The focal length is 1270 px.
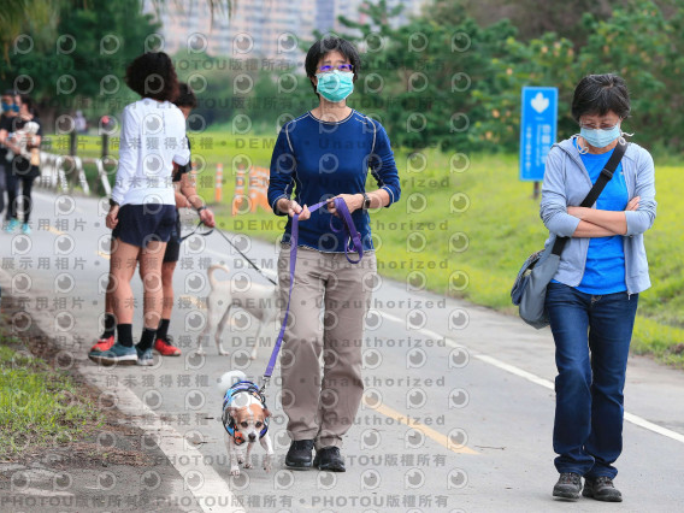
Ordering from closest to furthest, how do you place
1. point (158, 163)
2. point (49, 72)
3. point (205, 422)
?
point (205, 422) < point (158, 163) < point (49, 72)

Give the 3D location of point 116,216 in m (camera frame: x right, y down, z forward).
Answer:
(-1.62, -0.29, 9.14)

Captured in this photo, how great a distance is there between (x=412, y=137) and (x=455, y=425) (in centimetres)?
2530

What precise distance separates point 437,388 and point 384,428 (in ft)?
5.11

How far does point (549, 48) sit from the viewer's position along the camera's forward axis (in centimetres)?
3005

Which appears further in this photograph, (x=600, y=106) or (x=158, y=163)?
(x=158, y=163)

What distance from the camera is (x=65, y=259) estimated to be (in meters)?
16.4

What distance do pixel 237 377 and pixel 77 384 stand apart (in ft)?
7.19

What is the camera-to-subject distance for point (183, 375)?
921cm

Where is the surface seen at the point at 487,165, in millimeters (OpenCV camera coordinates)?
(3332, -2087, 29228)

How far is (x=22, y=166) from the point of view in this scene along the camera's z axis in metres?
19.3

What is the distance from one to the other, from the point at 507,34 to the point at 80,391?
98.6 feet

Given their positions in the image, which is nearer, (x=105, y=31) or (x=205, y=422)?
(x=205, y=422)

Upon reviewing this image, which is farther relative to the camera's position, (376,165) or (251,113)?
(251,113)

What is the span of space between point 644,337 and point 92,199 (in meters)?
20.9

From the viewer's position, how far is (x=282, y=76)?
82.1 feet

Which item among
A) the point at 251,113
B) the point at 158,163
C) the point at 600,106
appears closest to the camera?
the point at 600,106

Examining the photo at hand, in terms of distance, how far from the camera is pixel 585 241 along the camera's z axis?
6.05 metres

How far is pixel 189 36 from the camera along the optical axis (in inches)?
458

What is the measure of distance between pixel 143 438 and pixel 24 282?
757cm

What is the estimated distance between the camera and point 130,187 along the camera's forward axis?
29.9 ft

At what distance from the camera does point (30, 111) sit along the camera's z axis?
1935 cm

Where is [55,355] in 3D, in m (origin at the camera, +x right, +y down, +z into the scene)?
(-2.18, 0.76, 9.68)
